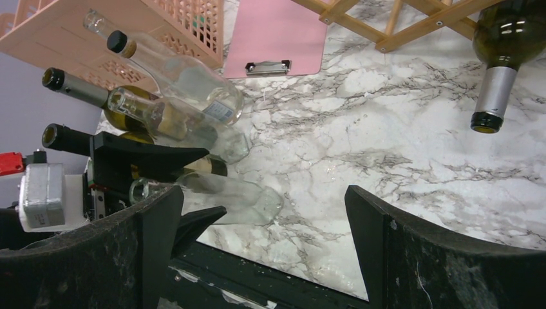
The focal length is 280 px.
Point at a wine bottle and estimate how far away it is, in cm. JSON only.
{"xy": [188, 82], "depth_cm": 45.4}
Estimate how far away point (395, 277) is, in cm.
8.9
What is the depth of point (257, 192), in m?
0.472
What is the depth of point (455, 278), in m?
0.060
